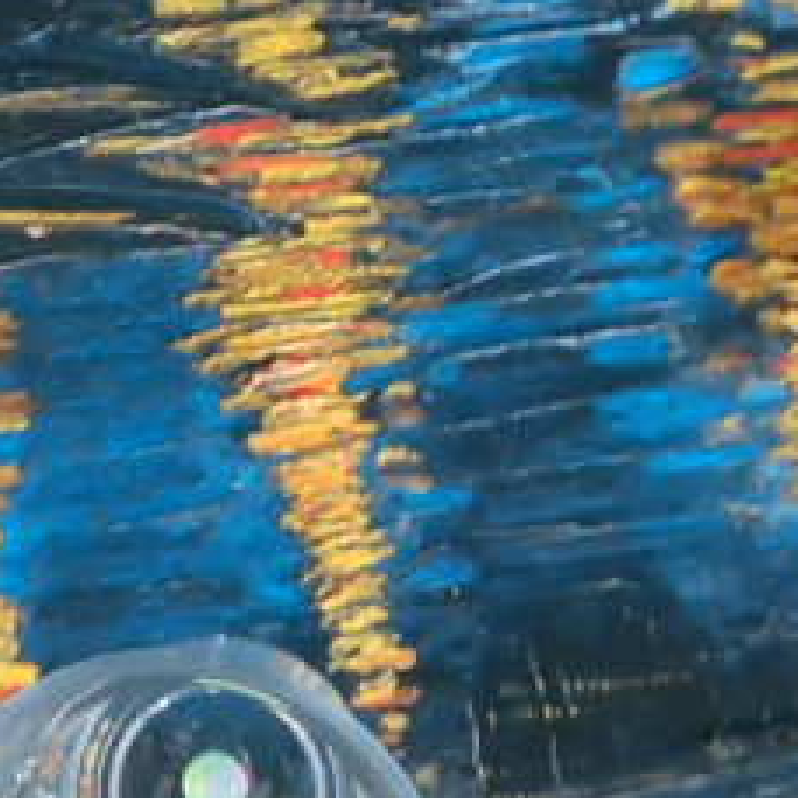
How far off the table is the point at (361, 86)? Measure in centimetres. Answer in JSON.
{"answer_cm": 0.0}
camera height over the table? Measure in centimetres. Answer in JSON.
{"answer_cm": 45.5}
